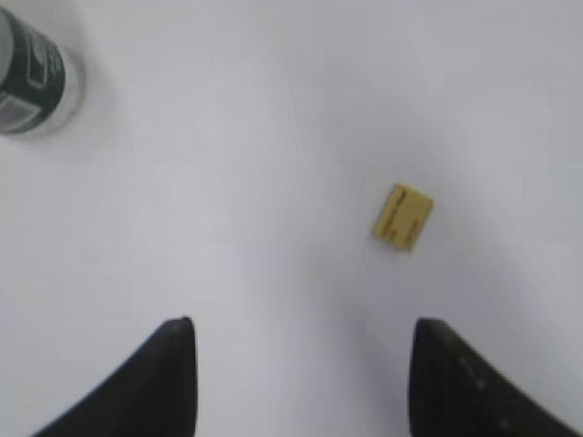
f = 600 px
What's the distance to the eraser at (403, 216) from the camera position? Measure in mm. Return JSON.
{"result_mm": 309}
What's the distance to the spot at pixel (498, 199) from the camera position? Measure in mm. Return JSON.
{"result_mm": 319}
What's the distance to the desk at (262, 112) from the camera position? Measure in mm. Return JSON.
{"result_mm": 323}
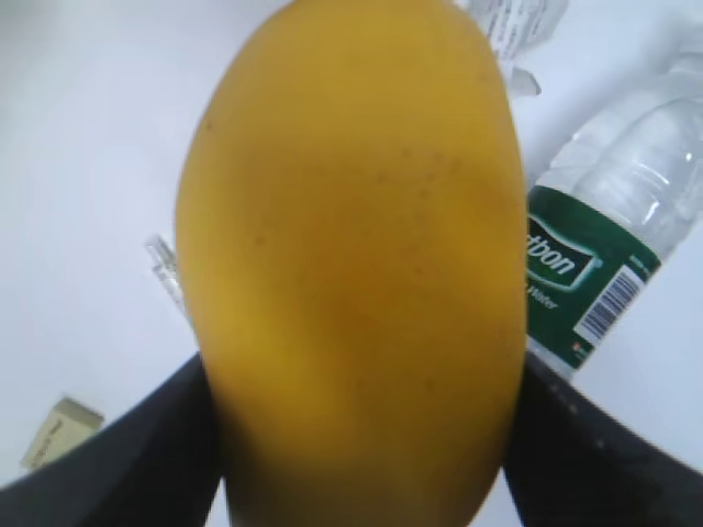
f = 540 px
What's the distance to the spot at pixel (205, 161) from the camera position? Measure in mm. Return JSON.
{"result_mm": 83}
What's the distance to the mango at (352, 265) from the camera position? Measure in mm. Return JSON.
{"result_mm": 76}
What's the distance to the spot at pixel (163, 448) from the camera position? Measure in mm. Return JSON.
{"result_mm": 83}
